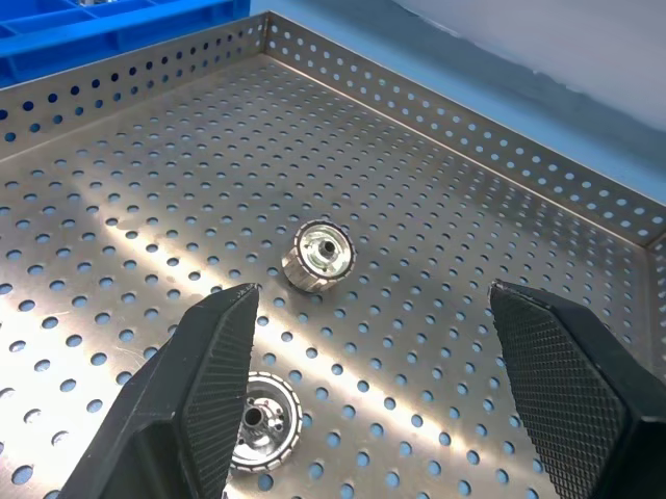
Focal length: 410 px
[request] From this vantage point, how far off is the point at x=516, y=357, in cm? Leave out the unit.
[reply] 9.1
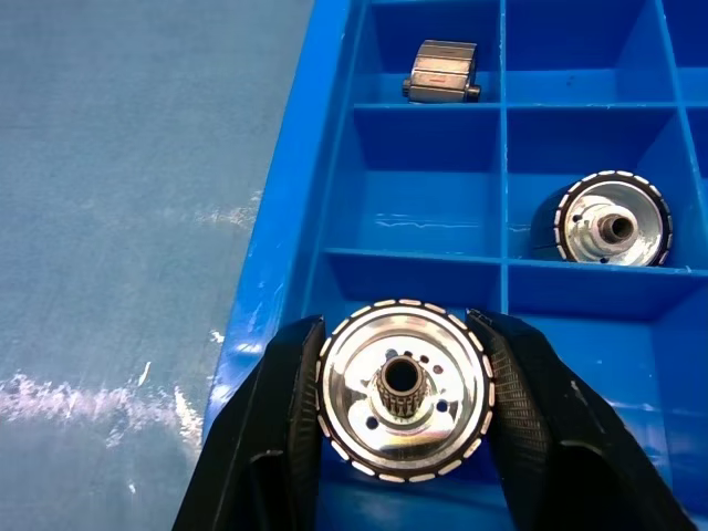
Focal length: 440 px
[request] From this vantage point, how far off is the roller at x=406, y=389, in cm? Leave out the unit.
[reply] 8.7
